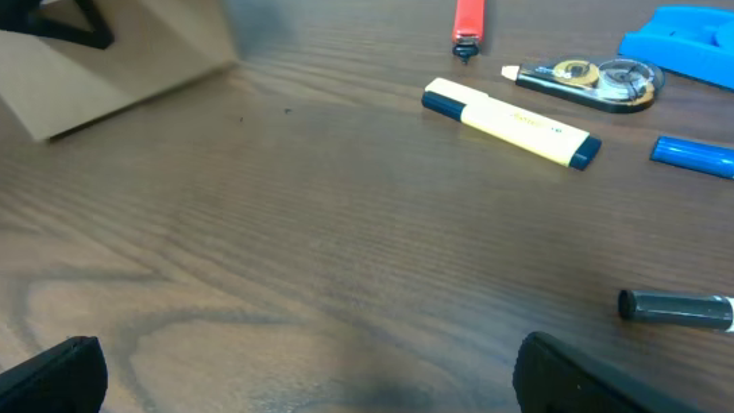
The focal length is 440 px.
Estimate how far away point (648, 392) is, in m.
0.07
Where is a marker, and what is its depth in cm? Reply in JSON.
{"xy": [657, 308], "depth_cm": 19.5}
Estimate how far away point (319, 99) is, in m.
0.35
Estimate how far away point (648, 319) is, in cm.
19.8
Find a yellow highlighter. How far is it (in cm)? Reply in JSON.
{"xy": [556, 141], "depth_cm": 26.6}
